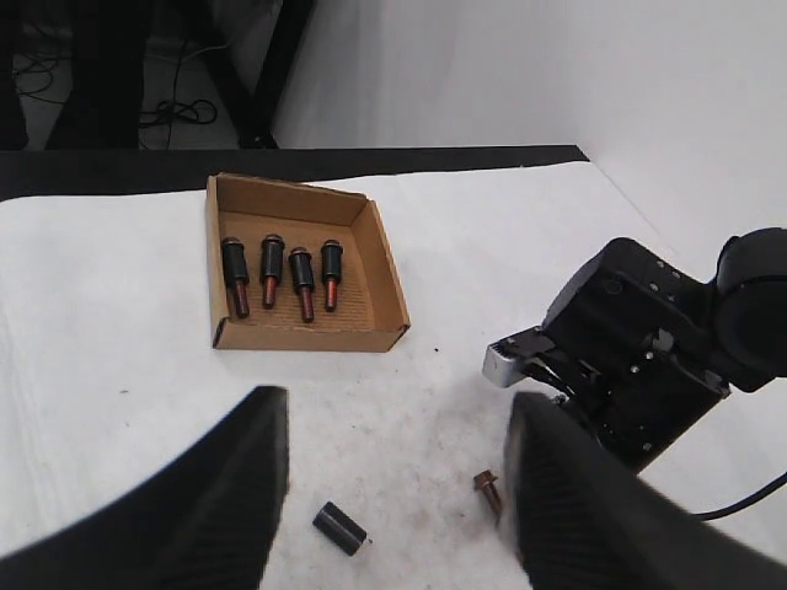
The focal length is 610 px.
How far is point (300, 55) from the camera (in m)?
1.573
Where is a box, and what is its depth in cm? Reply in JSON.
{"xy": [308, 336], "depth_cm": 46.9}
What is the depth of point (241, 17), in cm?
176.1
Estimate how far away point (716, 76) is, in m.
0.750
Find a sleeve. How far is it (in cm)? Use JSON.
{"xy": [340, 526], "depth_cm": 39.5}
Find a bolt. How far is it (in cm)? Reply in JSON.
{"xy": [490, 489], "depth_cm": 46.8}
